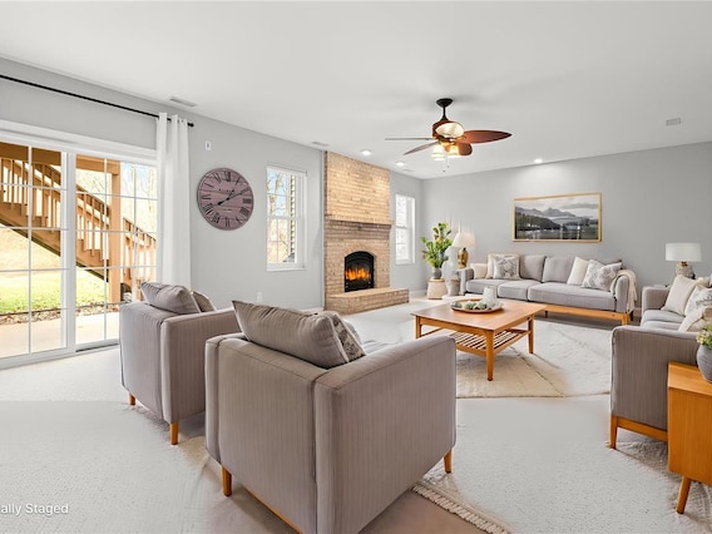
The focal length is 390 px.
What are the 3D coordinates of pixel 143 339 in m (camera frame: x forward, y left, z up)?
(2.29, 1.25, -0.42)

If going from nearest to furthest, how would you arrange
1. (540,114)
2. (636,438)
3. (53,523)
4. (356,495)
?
(356,495) < (53,523) < (636,438) < (540,114)

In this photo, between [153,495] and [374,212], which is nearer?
[153,495]

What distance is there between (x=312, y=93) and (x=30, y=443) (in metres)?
3.47

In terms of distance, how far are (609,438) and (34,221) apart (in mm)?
4765

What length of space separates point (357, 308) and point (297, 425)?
4.83 m

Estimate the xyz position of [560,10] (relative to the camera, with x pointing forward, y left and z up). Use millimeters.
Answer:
(2475, -1302, 1629)

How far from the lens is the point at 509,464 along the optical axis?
193 centimetres

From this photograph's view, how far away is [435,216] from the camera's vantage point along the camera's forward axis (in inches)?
328

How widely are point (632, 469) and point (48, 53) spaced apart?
4.84 m

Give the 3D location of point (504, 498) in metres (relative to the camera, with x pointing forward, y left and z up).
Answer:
(1.67, -0.64, -0.99)

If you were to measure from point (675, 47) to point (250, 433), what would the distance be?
386 cm

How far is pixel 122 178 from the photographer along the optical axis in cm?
411

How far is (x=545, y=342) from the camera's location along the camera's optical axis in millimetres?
4253

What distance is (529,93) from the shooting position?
3.79 meters

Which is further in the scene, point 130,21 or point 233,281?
point 233,281

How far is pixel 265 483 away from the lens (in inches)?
56.7

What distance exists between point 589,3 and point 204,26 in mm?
2516

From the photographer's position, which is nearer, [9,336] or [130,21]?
[130,21]

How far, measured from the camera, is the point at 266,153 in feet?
17.5

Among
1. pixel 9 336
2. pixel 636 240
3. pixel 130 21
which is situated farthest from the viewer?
pixel 636 240

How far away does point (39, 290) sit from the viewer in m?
3.60

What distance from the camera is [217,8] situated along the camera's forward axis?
250 cm
